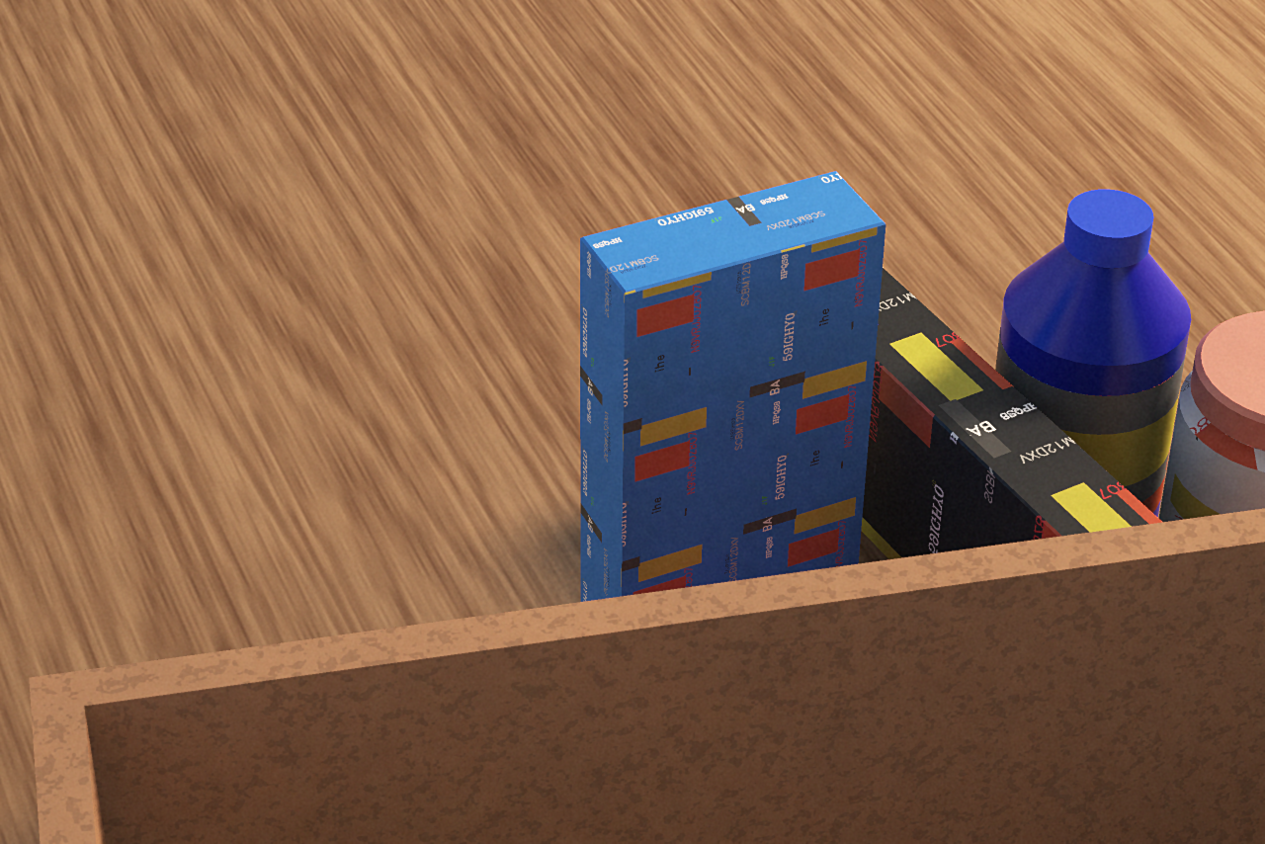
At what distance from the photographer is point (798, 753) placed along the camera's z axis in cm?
81.2

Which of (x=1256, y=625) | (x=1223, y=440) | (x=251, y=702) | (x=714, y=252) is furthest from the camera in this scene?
(x=1223, y=440)

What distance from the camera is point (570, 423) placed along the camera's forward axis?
110.8 centimetres

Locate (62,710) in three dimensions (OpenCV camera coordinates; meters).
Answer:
(-0.151, 0.076, 0.741)

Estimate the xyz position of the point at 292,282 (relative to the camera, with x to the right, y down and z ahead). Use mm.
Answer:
(-144, -59, 1180)

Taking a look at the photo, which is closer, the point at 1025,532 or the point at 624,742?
the point at 624,742

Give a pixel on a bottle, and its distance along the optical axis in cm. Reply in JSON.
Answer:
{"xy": [1102, 340], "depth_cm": 98.5}

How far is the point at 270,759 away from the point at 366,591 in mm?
263

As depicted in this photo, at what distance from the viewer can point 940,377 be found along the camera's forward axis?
1.000 meters

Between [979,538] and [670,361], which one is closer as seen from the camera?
[670,361]

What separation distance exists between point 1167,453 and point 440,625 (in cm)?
36.9

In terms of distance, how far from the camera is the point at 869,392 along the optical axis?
96.6 cm

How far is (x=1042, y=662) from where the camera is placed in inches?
31.90

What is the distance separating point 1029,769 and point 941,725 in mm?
38

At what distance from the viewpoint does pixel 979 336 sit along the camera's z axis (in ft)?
3.792

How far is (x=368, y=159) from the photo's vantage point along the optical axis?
125.4 cm

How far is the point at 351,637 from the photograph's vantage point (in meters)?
0.764

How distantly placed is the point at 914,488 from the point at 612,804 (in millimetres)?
245
